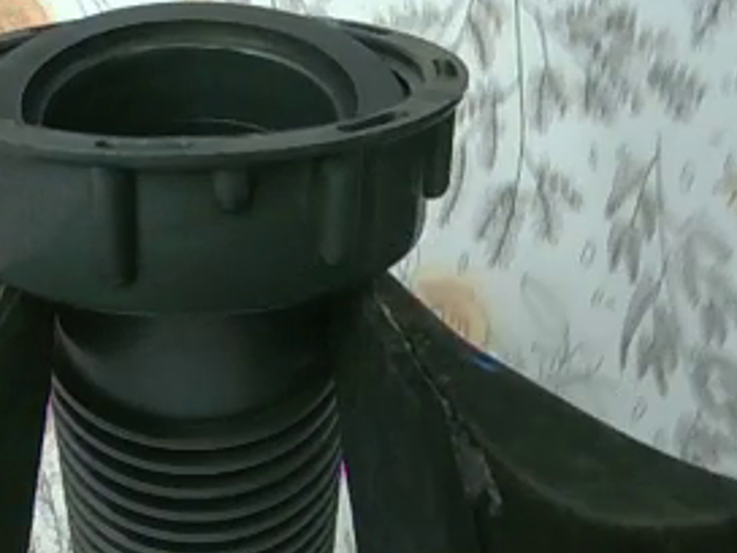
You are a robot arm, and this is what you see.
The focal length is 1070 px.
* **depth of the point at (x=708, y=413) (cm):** 33.3
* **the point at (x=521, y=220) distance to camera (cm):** 33.5
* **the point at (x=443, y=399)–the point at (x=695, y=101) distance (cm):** 26.2
